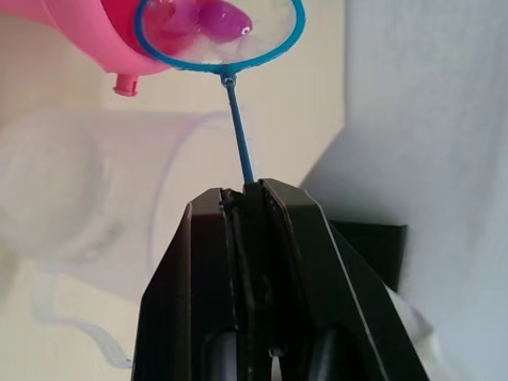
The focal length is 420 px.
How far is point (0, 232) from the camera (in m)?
0.215
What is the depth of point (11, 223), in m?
0.217
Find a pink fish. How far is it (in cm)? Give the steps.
Location: (224, 18)
Edge pixels: (206, 35), (214, 0)
Size in pixels = sqrt((214 - 206)^2 + (35 - 0)^2) = 36 px
Real size ≈ 1.5 cm
Depth = focal length * real size / size in pixels = 420 * 1.5 / 36 = 17.5 cm
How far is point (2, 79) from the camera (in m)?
0.205
